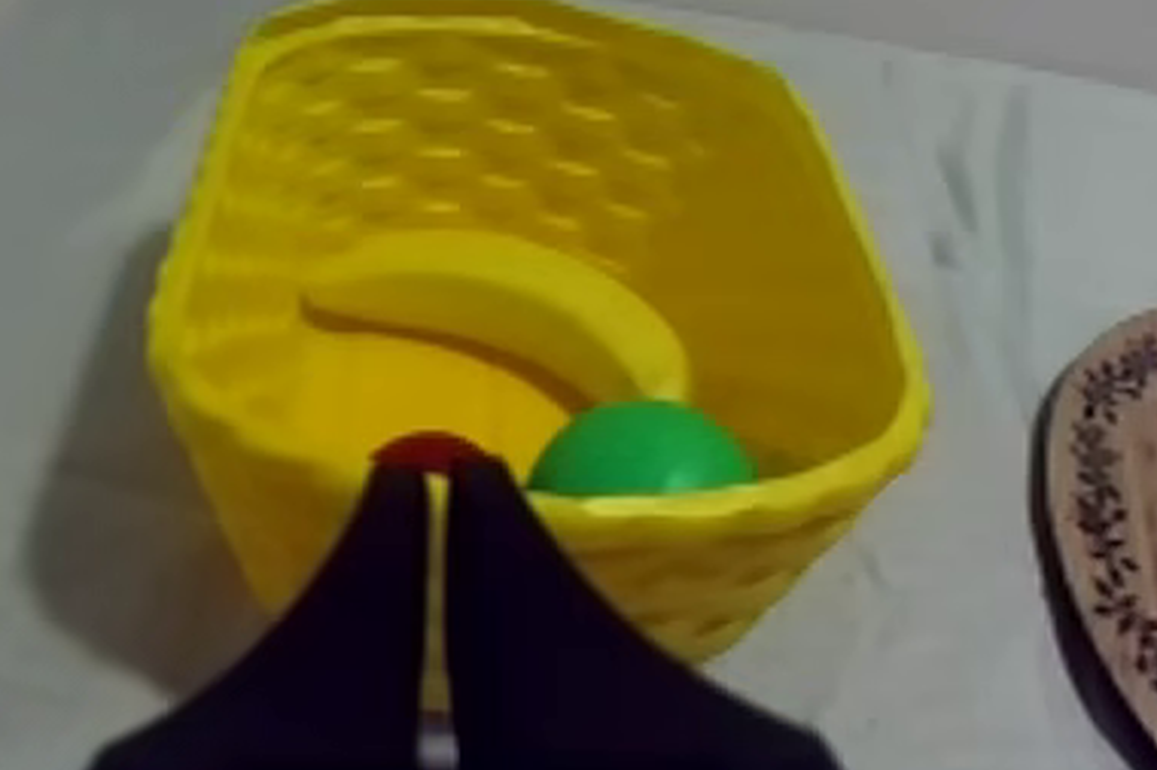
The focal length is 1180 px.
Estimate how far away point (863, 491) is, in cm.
24.6
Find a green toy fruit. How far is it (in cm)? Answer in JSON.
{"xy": [634, 448], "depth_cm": 30.4}
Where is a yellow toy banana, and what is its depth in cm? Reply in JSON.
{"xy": [464, 284], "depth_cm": 42.5}
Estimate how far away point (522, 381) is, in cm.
42.0
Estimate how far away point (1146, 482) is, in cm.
37.8
